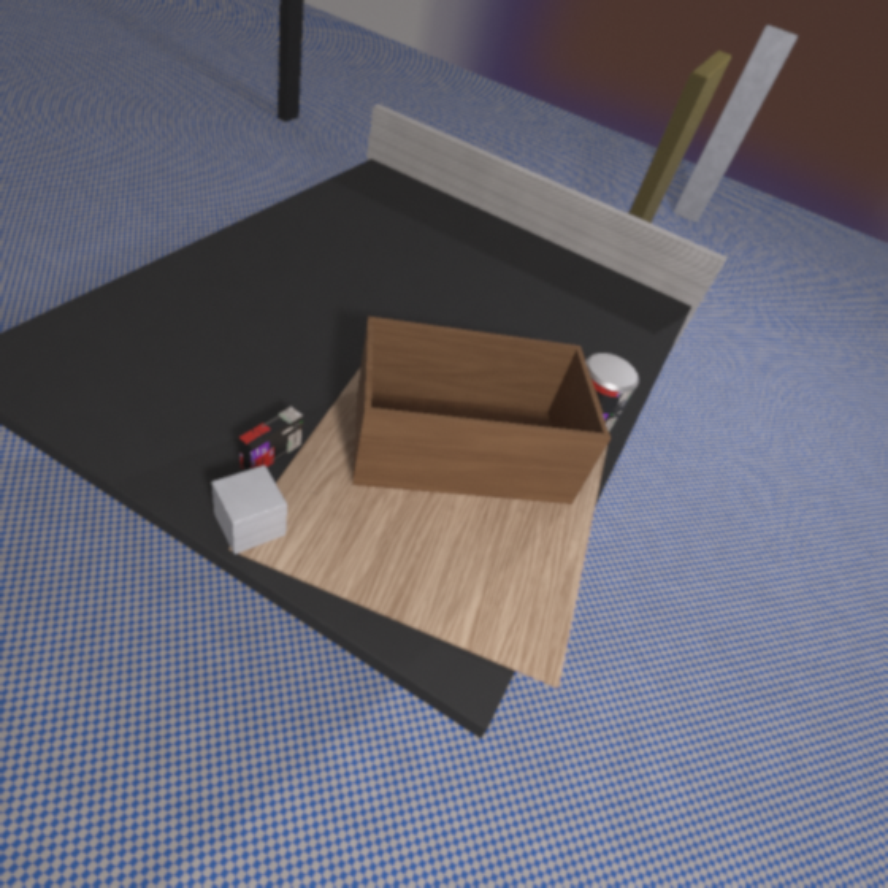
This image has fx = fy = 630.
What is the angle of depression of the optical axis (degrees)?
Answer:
45°.
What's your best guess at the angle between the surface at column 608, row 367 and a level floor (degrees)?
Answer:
0°.
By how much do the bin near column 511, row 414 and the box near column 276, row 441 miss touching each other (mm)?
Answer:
66 mm.
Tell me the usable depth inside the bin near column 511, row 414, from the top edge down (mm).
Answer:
117 mm.
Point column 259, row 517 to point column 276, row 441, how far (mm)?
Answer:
123 mm.
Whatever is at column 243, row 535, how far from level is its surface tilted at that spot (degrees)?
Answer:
90°.
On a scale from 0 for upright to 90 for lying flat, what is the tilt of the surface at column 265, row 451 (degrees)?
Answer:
0°.
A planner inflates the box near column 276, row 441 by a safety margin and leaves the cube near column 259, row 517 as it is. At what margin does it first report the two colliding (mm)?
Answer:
35 mm.
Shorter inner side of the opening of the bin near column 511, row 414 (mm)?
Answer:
154 mm.
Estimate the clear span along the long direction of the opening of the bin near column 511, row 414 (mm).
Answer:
265 mm.
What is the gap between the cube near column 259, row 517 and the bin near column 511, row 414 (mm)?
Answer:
98 mm.
